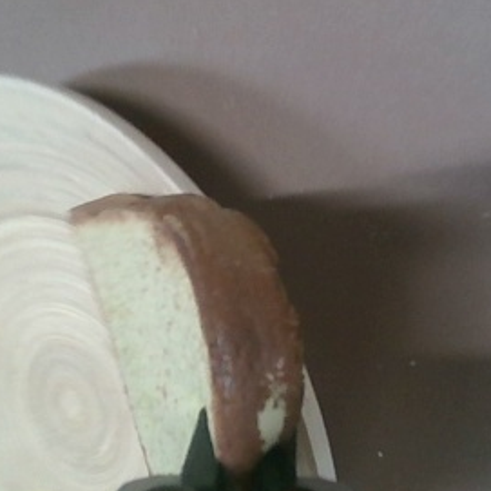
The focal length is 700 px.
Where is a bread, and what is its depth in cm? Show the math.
Location: (198, 314)
Opposite edges: (161, 197), (247, 472)
Size in the image = √((247 - 161)² + (472 - 197)²) = 288 px
Actual size ≈ 6.2 cm
Distance from the camera = focal length × actual size / size in the image = 700 × 6.2 / 288 = 15.1 cm
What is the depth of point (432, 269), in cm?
22.7
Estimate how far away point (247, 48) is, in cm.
25.0
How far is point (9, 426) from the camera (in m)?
0.346
